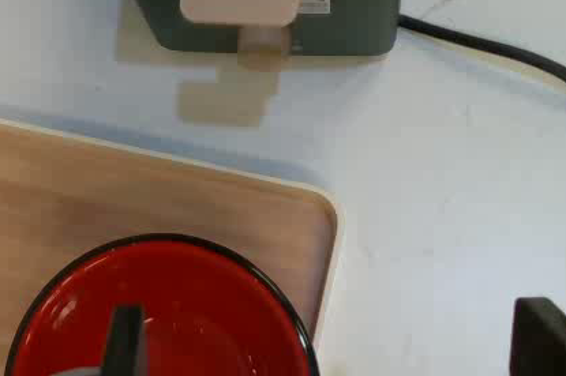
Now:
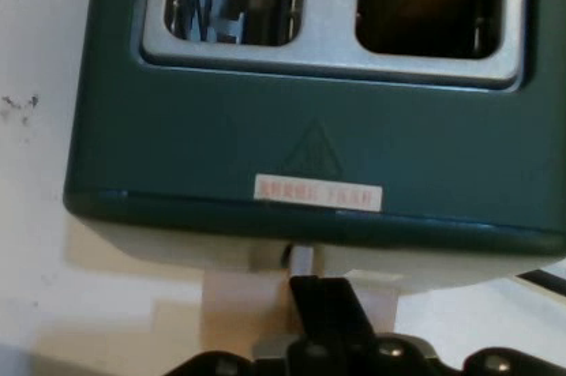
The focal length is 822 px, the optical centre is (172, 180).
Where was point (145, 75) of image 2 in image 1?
out of view
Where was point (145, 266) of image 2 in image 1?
[174, 57]
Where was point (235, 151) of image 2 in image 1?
out of view
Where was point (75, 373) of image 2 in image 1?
[125, 135]
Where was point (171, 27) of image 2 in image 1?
out of view
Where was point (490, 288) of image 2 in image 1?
[432, 54]
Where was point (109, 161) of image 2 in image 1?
out of view
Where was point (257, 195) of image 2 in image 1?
out of view
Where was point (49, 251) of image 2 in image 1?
[105, 52]
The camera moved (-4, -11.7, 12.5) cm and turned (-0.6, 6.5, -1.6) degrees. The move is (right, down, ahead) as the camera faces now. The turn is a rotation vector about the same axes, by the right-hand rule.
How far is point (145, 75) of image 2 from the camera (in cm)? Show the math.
Match in image 1: out of view, so can't triangulate
Estimated depth ≈ 21.2 cm
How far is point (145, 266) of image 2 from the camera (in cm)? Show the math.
Match in image 1: (174, 57)
Lens distortion: small
Without the rotation = (174, 57) rotated by (0.6, -6.5, 1.6) degrees = (84, 46)
Parallax in y = 46 - 266 = -220 px
Pixels from centre = 46 - 180 = -134 px
Depth = (focal length · move down - pixels from centre · move ahead) / parallax = (822 · (-11.7) - (-134) · 12.5) / (-220) = (-9617.4 - (-1675)) / (-220) = -7942.4 / (-220) = 36.1 cm
